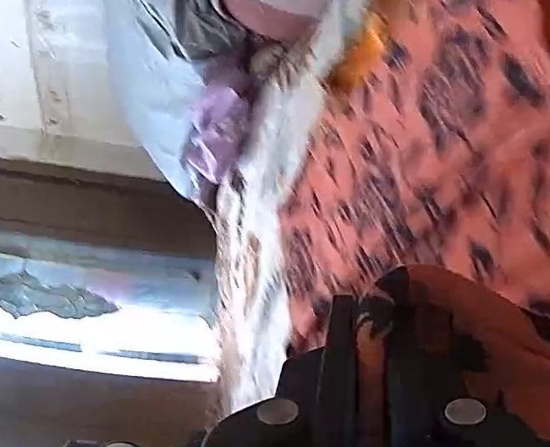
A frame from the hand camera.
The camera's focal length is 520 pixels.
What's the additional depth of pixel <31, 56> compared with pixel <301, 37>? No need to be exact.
Roughly 48 centimeters.
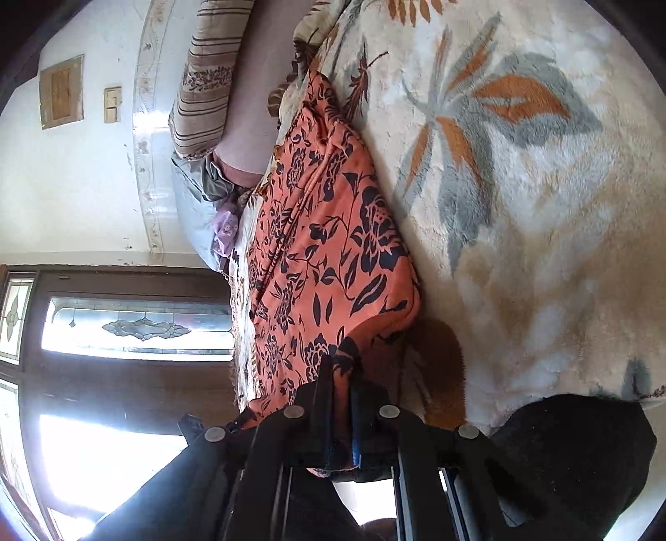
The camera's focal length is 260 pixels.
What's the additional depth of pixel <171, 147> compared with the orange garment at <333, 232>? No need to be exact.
Roughly 53 centimeters.
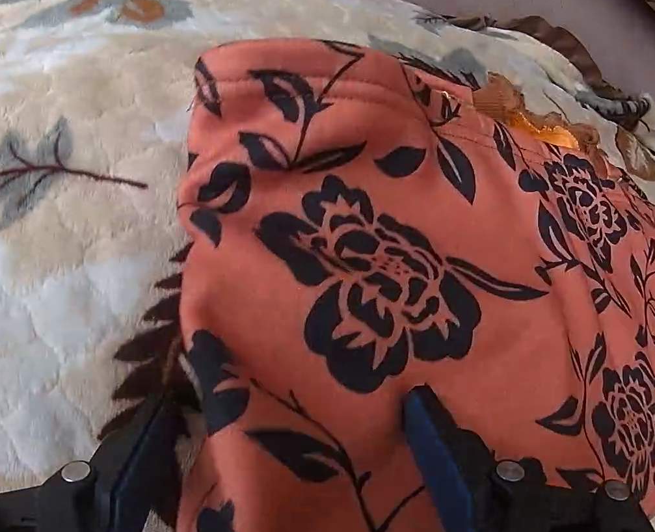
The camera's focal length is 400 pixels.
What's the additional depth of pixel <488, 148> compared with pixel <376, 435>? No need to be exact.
Roughly 8 centimeters.
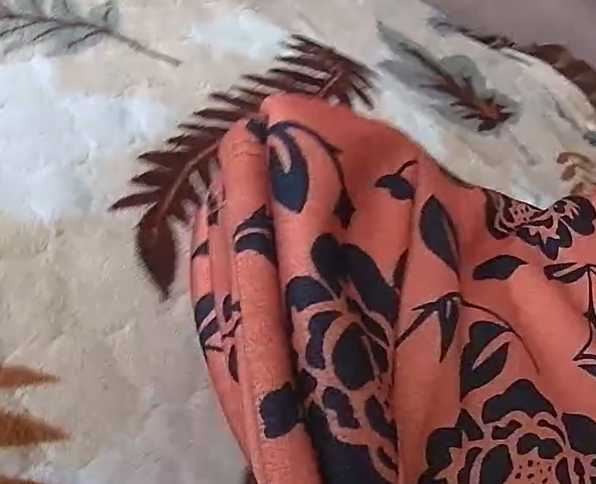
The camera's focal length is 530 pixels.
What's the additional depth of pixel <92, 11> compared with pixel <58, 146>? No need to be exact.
Roughly 5 centimeters.
